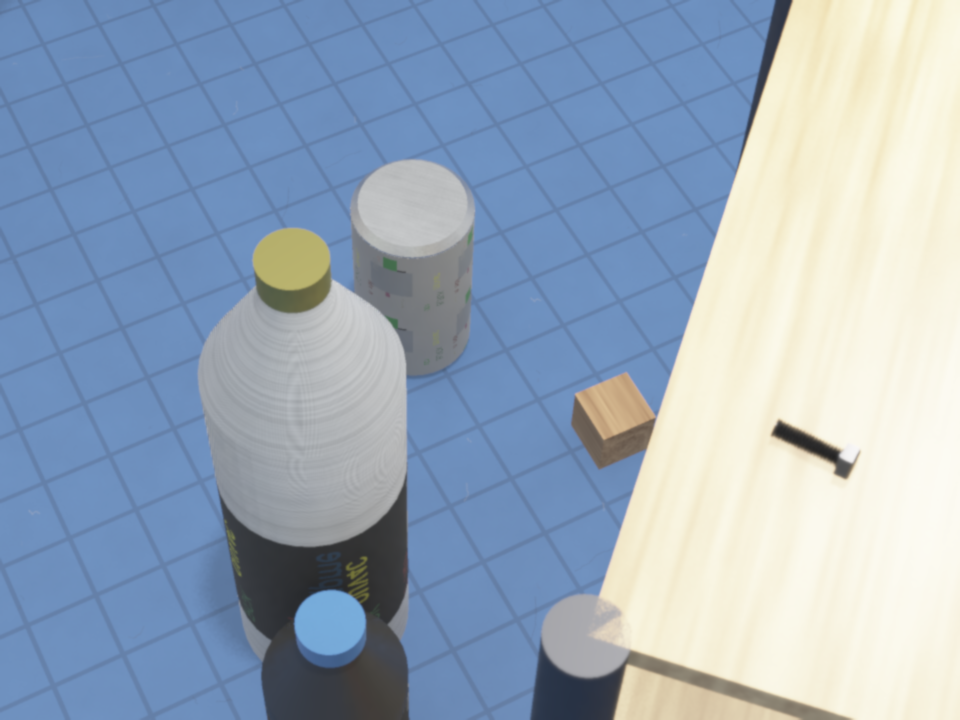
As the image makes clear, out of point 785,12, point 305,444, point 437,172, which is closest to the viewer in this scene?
point 785,12

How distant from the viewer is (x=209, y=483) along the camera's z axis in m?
1.01

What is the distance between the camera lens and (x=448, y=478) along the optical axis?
101.6cm

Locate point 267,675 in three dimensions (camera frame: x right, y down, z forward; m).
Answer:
(-0.094, 0.140, 0.814)

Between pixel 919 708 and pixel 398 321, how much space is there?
640mm

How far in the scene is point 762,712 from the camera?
25.97 inches

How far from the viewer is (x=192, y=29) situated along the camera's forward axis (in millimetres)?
1196

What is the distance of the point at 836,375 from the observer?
0.43 metres

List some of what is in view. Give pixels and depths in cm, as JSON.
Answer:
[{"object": "bottle", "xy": [335, 665], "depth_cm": 77.9}, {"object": "cube", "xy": [612, 420], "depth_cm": 100.1}]

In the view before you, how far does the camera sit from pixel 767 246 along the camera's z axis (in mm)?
451

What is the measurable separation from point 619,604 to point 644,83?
82.1cm

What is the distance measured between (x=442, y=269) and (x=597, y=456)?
14.0 cm

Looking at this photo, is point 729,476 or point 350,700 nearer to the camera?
point 729,476

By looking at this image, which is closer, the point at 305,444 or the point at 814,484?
the point at 814,484

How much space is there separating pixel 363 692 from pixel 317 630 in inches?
1.62

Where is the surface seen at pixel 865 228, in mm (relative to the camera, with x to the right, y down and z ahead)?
(96, -33, 455)

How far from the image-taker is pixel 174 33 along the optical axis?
119.3cm

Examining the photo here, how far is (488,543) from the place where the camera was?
0.99 metres
